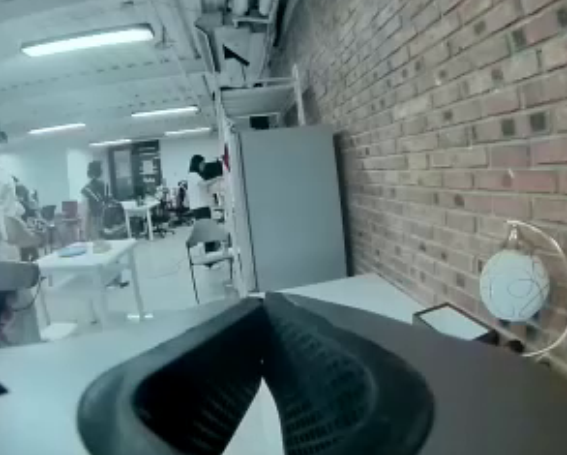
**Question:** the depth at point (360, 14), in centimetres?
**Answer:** Point (360, 14) has a depth from the camera of 100.5 centimetres.

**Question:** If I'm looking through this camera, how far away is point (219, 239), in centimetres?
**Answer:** Relative to the camera, point (219, 239) sits at a depth of 330.9 centimetres.

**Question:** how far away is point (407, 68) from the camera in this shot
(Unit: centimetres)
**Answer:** The camera sees point (407, 68) at a depth of 83.6 centimetres.

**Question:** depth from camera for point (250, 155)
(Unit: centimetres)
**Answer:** Point (250, 155) has a depth from the camera of 142.3 centimetres.

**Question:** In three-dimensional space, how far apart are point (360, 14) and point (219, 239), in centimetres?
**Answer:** As the crow flies, point (360, 14) to point (219, 239) is 273.2 centimetres.

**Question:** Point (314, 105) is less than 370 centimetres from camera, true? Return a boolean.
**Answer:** True

